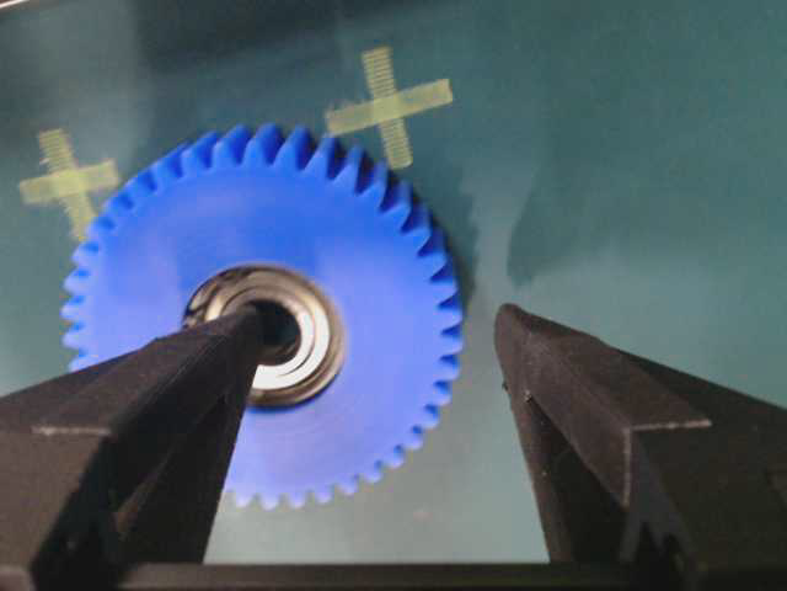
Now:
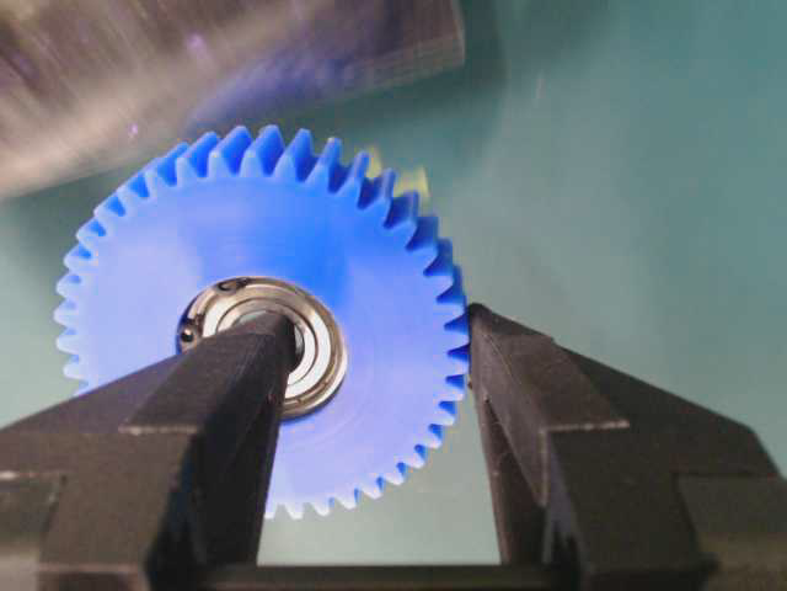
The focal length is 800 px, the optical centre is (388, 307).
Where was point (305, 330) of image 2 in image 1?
moved
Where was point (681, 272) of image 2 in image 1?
out of view
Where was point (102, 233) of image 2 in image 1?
moved
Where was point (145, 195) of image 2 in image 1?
moved
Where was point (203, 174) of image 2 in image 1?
moved
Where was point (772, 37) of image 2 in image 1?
out of view
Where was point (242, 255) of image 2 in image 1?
moved
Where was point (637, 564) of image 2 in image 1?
on the gripper
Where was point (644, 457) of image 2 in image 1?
on the gripper
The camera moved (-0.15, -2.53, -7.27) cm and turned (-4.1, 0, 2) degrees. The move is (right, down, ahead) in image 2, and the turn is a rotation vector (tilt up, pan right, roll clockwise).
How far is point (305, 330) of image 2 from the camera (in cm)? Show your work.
In image 1: it moved, so can't triangulate
Depth ~ 15.8 cm
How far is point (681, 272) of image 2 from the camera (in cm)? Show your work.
In image 1: out of view, so can't triangulate
Depth ~ 24.5 cm
